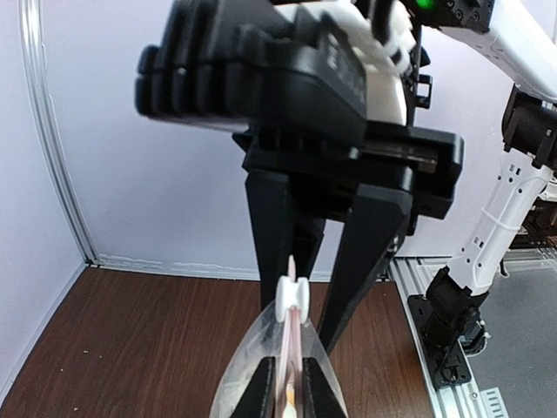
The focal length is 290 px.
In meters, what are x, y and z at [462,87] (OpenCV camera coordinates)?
(0.311, -0.230, 0.417)

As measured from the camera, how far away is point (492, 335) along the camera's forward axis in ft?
1.392

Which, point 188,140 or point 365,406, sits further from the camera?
point 188,140

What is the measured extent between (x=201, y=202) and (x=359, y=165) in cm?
48.9

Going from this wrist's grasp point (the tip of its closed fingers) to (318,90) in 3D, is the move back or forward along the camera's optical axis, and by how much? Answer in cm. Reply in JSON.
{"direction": "back", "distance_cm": 5.4}

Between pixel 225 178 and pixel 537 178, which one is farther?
pixel 225 178

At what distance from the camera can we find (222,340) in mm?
451

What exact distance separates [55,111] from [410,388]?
819mm

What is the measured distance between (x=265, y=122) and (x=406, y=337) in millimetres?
512

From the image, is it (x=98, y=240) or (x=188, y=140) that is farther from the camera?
(x=98, y=240)

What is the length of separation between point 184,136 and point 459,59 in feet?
1.642

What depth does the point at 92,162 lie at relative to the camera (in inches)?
19.99

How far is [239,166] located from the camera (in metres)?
0.512

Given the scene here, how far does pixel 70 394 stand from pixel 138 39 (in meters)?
0.596

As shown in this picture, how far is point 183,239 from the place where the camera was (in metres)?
0.599

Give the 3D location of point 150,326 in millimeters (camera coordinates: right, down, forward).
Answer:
(-243, 194, 463)

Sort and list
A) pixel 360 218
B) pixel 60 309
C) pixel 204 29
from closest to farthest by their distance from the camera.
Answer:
pixel 204 29 → pixel 360 218 → pixel 60 309

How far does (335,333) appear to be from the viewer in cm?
11.0

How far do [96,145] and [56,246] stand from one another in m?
0.246

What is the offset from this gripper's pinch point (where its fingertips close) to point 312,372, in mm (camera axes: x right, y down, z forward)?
(7, -6, -13)

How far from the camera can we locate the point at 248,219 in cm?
56.9

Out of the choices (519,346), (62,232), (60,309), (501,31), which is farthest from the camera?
(62,232)

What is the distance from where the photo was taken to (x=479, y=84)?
0.410m

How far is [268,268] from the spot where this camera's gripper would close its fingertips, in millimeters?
41

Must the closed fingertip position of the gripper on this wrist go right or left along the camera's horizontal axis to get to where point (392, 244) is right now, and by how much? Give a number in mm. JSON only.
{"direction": "right", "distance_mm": 38}

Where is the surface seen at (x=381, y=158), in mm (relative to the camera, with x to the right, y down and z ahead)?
(36, -22, 104)

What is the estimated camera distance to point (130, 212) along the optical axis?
22.40 inches
